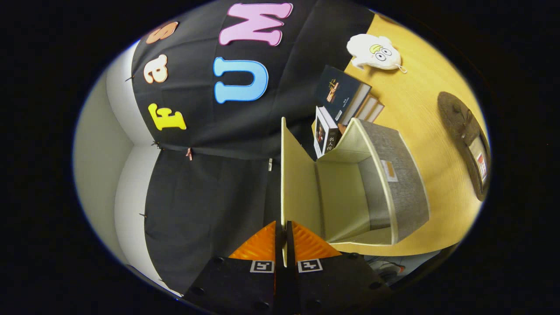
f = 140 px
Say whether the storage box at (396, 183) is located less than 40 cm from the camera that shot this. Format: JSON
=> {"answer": true}
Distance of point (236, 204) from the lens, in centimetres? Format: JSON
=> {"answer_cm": 93.6}
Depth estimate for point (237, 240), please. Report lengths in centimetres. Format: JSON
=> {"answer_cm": 80.3}
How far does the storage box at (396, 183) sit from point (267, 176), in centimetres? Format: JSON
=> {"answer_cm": 99.8}
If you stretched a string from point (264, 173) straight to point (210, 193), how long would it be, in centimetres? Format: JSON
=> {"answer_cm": 45.8}
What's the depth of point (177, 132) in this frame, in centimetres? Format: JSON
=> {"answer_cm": 91.2}
